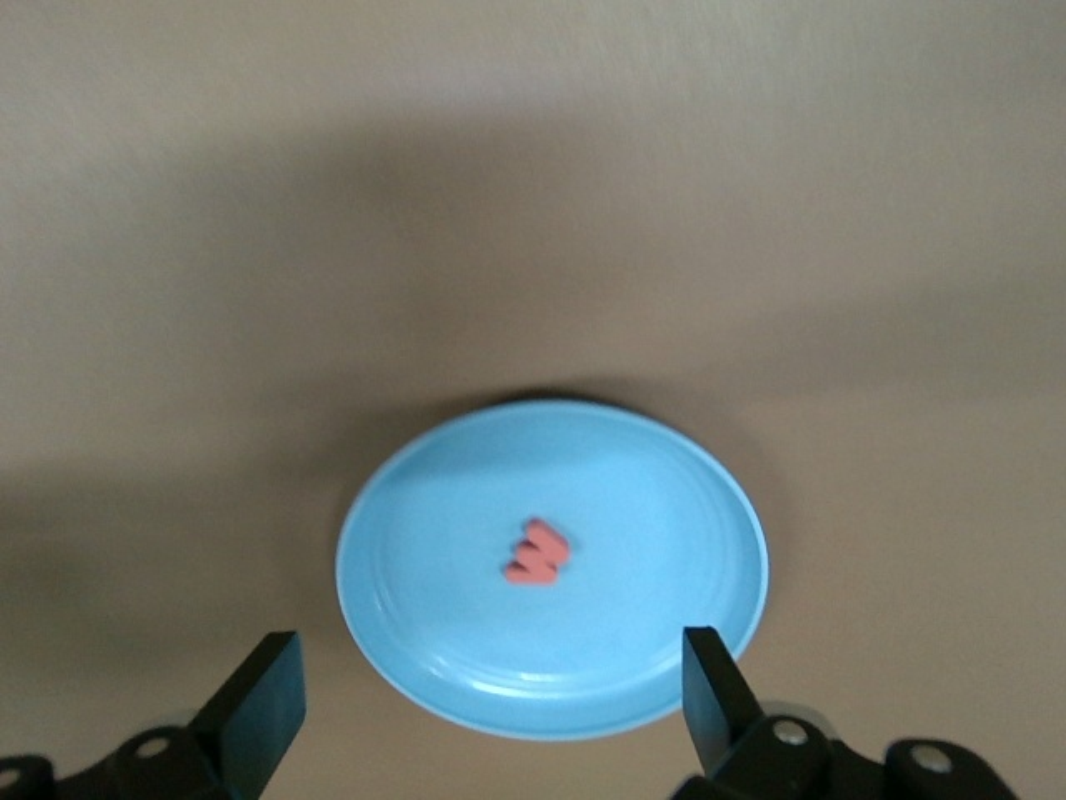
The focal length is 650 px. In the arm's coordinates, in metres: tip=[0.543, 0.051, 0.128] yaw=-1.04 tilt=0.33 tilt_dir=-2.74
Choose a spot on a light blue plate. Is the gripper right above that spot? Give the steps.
Light blue plate: at (572, 659)
Spot straight below the gripper: (519, 421)
Gap right in the image ≈ 0.025 m
Gap up in the image ≈ -0.142 m
Image right, in the arm's axes = (cos(yaw), sin(yaw)) = (cos(-1.04), sin(-1.04)) = (0.506, -0.862)
Image up, in the arm's axes = (-sin(yaw), cos(yaw)) = (0.862, 0.506)
Move = gap right × image right + gap up × image up = 0.025 × (0.506, -0.862) + (-0.142) × (0.862, 0.506) = (-0.110, -0.093) m
New position = tip + move = (0.543, 0.051) + (-0.110, -0.093) = (0.433, -0.042) m
Length of the move = √((-0.110)² + (-0.093)²) = 0.144 m
Lined up (within 0.02 m)? 0.144 ≥ 0.02, so no
